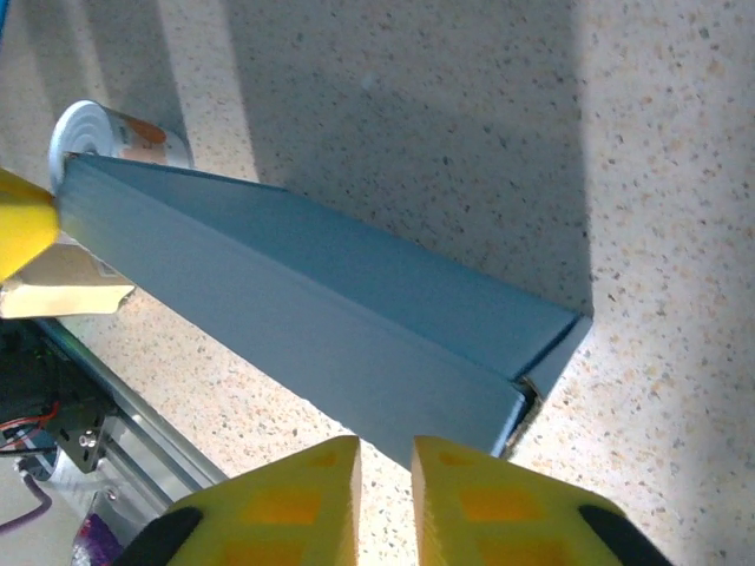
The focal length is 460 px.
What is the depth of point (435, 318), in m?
0.139
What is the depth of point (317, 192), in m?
0.291
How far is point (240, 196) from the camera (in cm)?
22.0
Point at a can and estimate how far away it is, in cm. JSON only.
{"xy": [90, 129], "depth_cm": 30.4}
